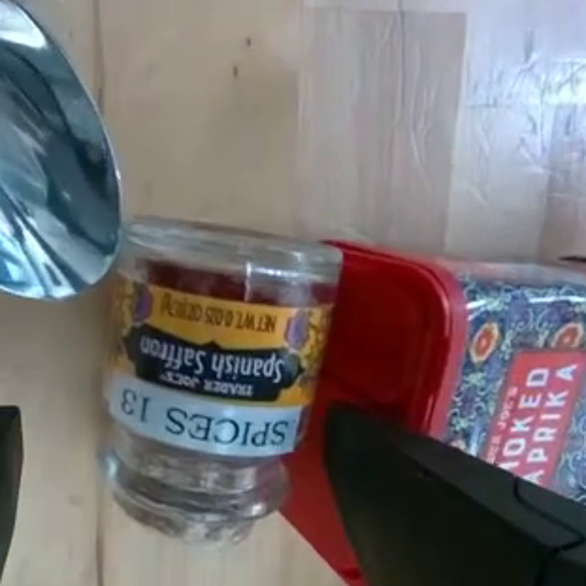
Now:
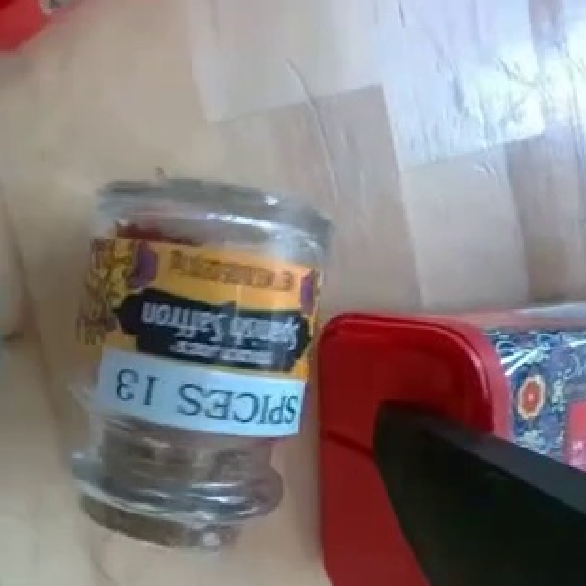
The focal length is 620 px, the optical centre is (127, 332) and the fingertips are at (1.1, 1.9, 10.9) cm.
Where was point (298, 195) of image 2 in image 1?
[367, 94]
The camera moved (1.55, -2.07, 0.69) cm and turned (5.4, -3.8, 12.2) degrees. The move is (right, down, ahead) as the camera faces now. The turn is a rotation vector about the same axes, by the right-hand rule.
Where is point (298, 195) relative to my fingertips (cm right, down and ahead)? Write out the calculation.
In image 1: (367, 94)
Lens distortion: small
With the camera's turn undone = (367, 94) rotated by (-5.4, 3.8, -12.2) degrees = (356, 105)
Disparity in y = 105 − 195 = -90 px
Pixels from centre = 105 − 332 = -227 px
Depth = (focal length × move down − pixels from centre × move ahead) / disparity = (620 × (-2.07) − (-227) × 0.69) / (-90) = (-1283.4 − (-156.63)) / (-90) = -1126.77 / (-90) = 12.5 cm
Right of the camera = (x − centre x) × depth / focal length = (298 − 127) × 12.5 / 620 = 3.4 cm
Down from the camera = (y − centre y) × depth / focal length = (195 − 332) × 12.5 / 620 = -2.8 cm
From the fingertips = (right, down, depth) − fingertips = (3.4, -2.8, 12.5) − (1.1, 1.9, 10.9) = (2.3, -4.7, 1.6) cm
Is that point where the fingertips would close? no
